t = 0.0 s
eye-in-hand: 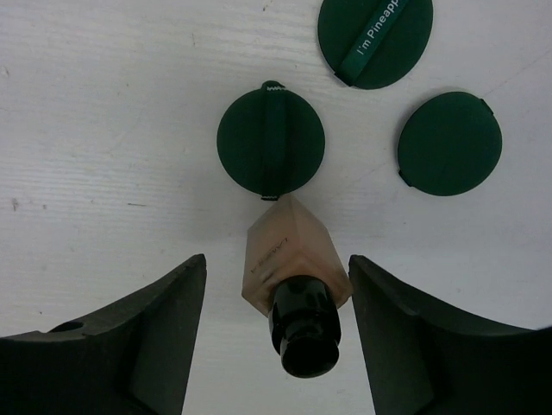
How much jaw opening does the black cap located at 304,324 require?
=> 2.2 cm.
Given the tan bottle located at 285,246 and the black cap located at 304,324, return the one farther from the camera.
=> The tan bottle.
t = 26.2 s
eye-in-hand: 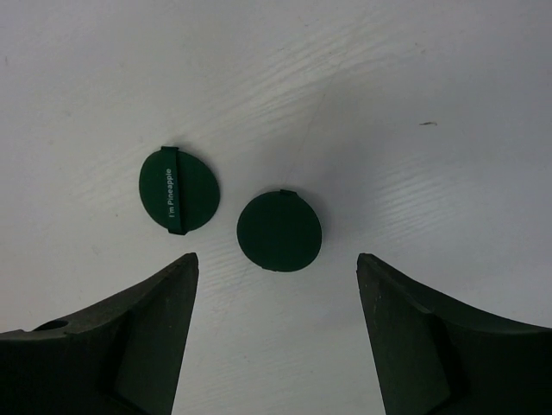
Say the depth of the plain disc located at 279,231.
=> 20.5 cm.
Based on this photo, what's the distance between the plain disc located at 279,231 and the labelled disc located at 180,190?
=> 6.4 cm.
